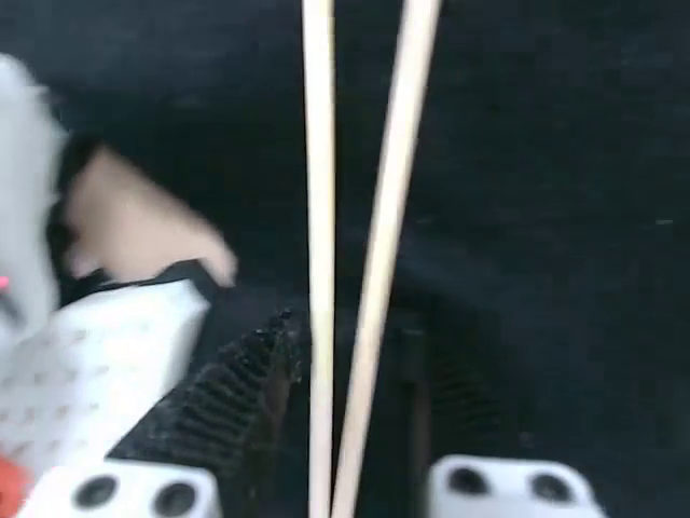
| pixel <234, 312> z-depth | 13 cm |
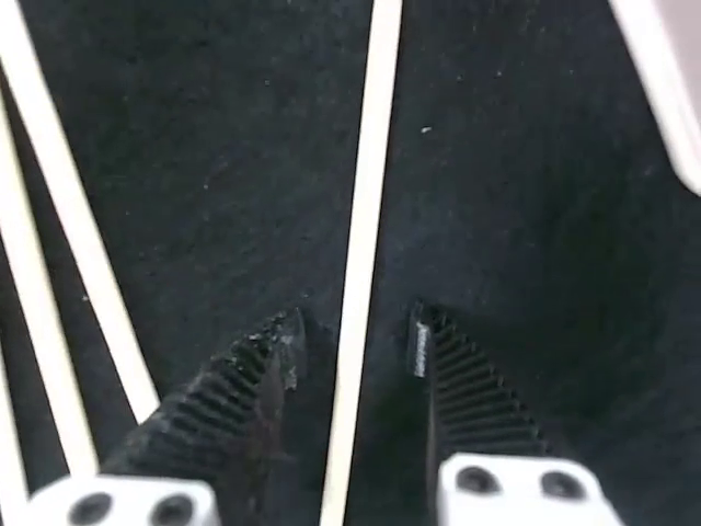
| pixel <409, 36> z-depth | 12 cm |
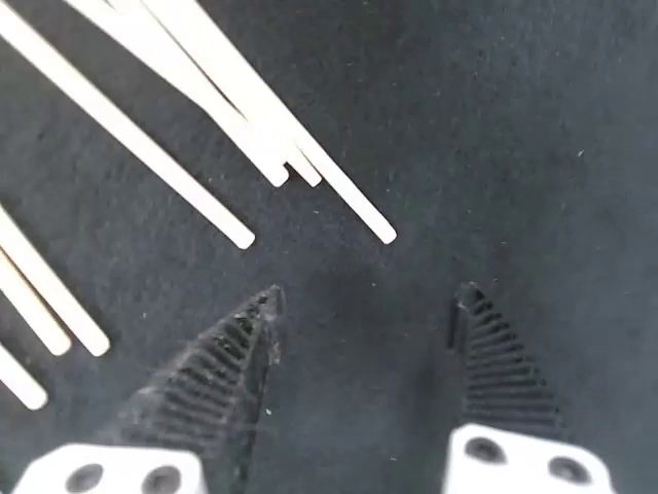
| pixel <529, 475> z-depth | 7 cm |
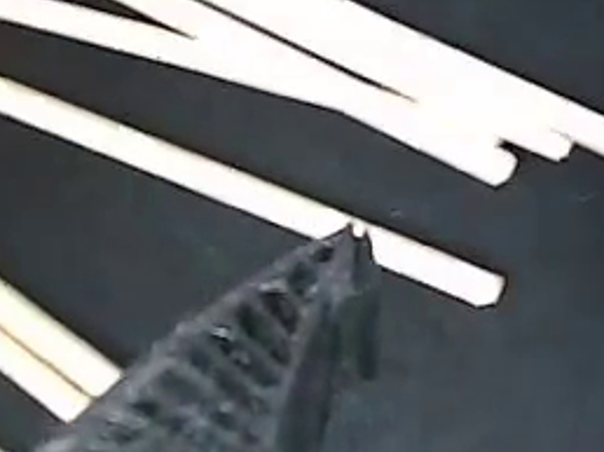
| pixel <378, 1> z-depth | 20 cm |
